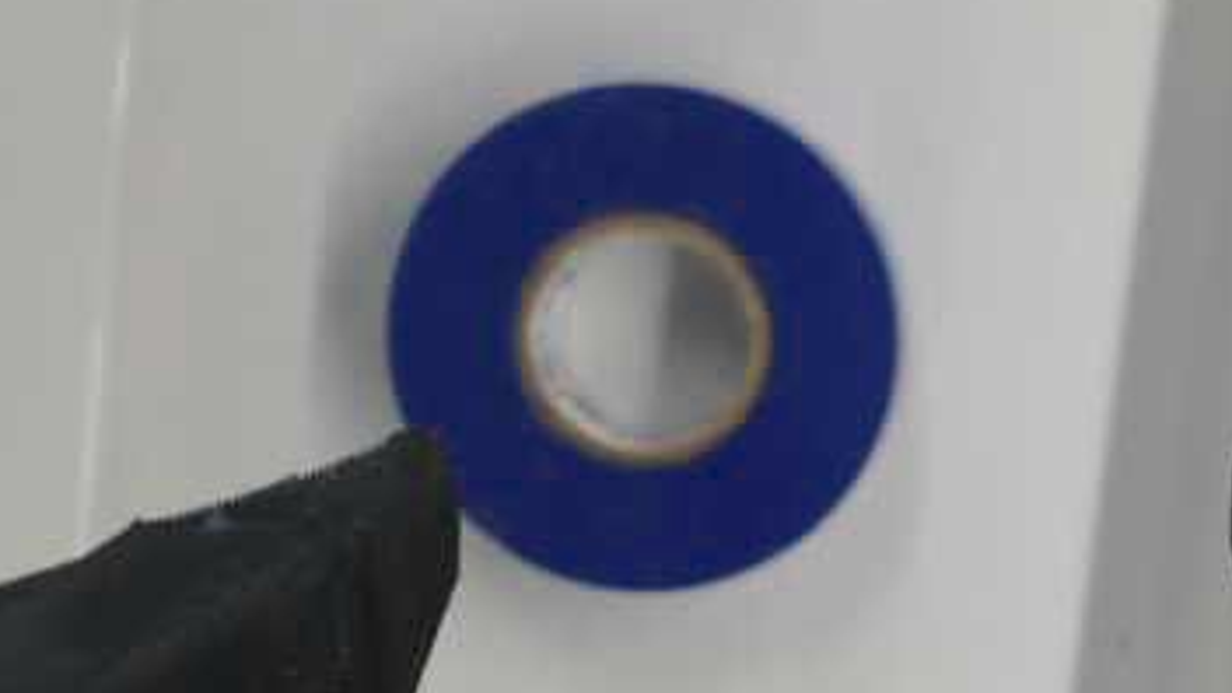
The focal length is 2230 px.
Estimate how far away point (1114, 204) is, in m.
0.343
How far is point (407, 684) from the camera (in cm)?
15.7
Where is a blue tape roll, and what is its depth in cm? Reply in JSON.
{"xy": [614, 152], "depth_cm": 32.6}
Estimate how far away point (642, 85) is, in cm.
32.5
